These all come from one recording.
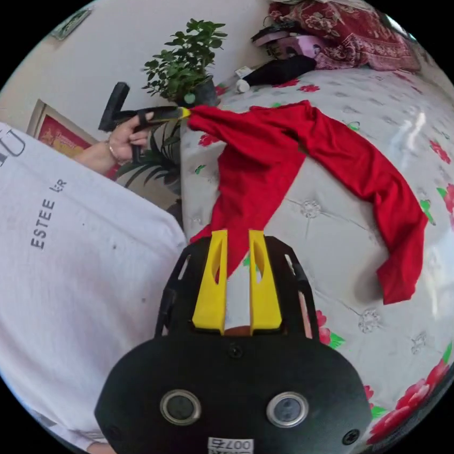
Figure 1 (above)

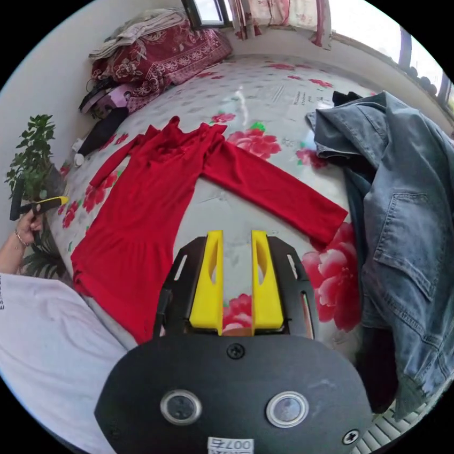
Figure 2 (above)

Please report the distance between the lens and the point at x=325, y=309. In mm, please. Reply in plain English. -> Depth: 203 millimetres.
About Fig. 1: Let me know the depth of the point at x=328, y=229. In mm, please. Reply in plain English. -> 201 millimetres or so.
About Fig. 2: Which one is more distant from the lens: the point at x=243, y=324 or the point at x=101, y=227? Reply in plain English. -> The more distant is the point at x=101, y=227.
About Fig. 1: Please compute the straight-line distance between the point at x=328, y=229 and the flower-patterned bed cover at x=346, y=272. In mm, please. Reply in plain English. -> Straight line: 72 millimetres.
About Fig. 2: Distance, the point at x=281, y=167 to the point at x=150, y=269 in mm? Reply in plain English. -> Around 373 millimetres.
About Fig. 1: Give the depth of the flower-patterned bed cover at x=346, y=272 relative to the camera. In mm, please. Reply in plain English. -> The flower-patterned bed cover at x=346, y=272 sits about 165 millimetres away.
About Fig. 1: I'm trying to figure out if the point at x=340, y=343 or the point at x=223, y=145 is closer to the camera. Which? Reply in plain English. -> The closer one is the point at x=340, y=343.
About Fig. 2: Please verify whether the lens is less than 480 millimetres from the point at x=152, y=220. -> Yep
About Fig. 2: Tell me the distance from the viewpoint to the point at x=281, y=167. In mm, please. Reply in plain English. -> Maybe 326 millimetres.
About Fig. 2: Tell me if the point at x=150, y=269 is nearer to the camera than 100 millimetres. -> Nope
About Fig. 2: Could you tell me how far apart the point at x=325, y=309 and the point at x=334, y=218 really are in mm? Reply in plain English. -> Approximately 177 millimetres.
